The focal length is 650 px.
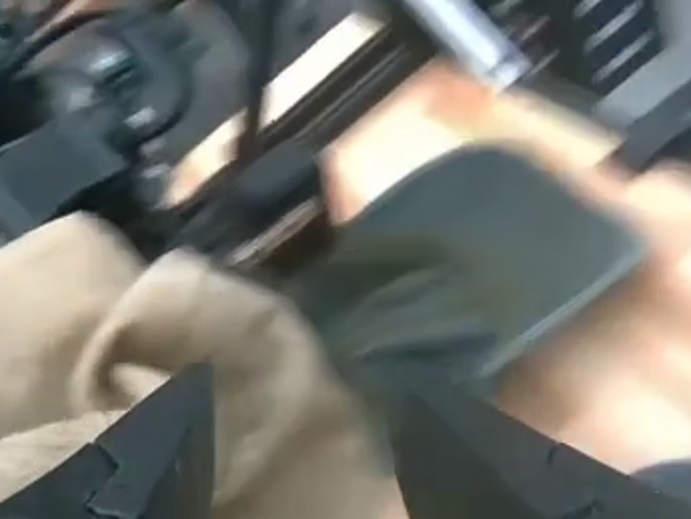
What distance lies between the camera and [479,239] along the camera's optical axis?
1.501 feet

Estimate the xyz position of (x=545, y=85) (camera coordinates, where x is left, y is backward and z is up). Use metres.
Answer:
(-0.155, -0.544, 0.137)

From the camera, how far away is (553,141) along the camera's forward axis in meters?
0.50

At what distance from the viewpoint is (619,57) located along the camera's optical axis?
72.8 cm

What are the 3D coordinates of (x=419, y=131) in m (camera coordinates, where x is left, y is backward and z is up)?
(-0.062, -0.592, 0.113)

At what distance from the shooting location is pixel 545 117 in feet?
1.71

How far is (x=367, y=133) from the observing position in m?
0.63

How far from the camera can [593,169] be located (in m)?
0.47

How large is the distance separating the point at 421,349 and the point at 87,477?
1.268ft

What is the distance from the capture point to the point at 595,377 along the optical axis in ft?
1.24

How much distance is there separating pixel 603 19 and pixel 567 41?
40 millimetres

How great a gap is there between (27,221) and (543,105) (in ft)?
1.41

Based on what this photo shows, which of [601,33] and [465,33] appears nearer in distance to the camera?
[465,33]

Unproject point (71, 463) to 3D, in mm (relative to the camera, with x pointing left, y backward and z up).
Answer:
(29, -65, -22)

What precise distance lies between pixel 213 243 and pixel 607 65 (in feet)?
1.98

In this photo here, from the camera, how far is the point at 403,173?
56.9 cm

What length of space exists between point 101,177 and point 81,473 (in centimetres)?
17.6

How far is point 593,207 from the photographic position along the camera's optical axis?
17.00 inches

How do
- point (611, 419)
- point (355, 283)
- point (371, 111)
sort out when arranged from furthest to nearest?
point (371, 111) → point (355, 283) → point (611, 419)

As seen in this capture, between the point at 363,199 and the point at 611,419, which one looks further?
the point at 363,199

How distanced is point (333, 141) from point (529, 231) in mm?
265

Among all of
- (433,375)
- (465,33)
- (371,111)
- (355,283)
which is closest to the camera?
(433,375)

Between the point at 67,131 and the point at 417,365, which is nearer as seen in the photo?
the point at 67,131
